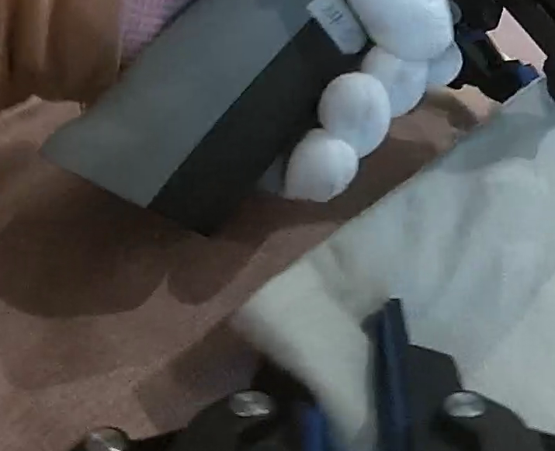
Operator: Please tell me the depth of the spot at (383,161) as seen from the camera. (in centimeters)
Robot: About 17.3 cm.
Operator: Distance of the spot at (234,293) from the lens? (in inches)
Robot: I'd estimate 5.0 in.
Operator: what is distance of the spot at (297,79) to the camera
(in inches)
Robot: Estimated at 4.1 in.
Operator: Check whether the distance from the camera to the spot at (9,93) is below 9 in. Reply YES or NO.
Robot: YES
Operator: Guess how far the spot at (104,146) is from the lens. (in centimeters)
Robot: I'd estimate 9.2 cm.
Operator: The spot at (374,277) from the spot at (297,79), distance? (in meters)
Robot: ~0.054 m
